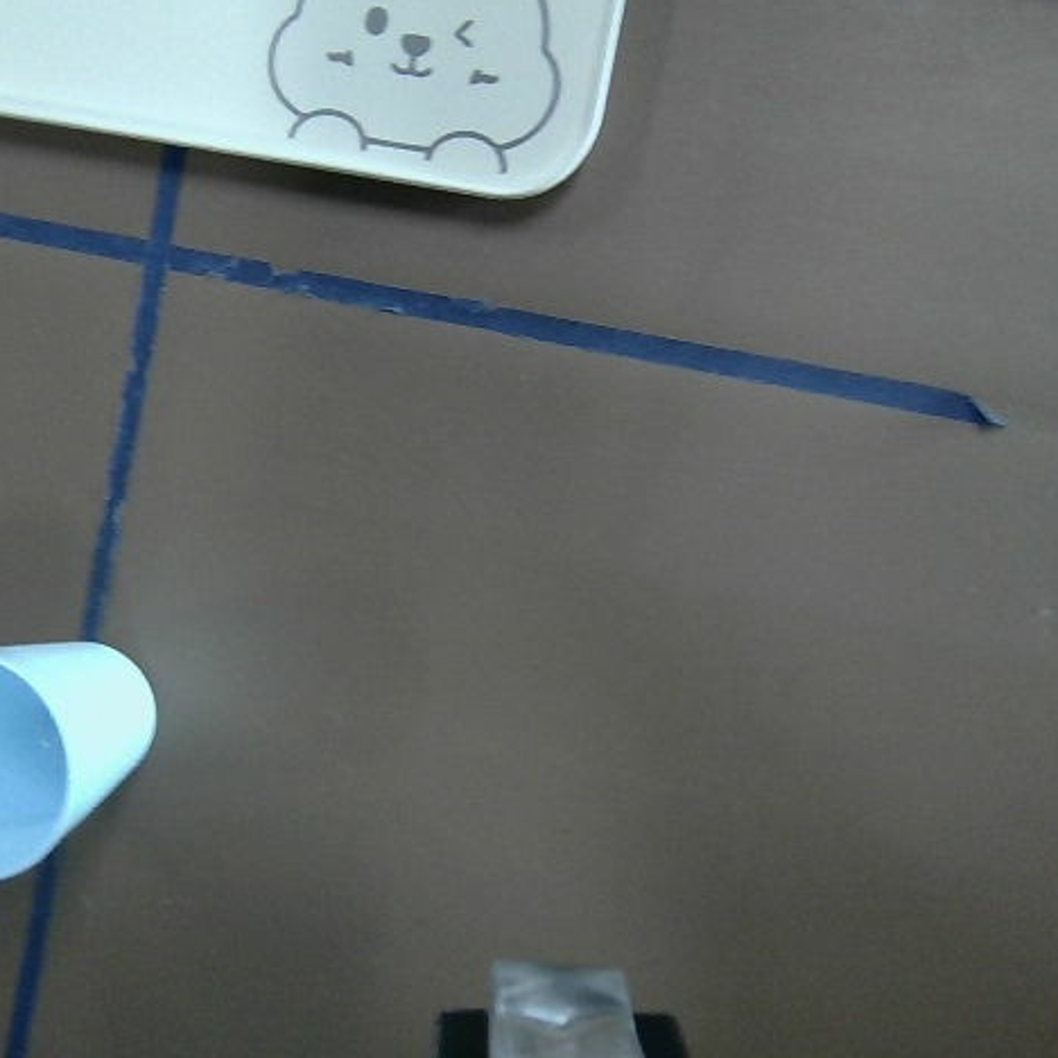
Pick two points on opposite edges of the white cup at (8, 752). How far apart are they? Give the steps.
True size ≈ 7.5 cm
Opposite edges: (0, 647), (19, 870)
Apparent size = √((19 − 0)² + (870 − 647)²) = 224 px
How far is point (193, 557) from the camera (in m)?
0.42
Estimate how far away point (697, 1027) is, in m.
0.39
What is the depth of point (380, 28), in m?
0.40
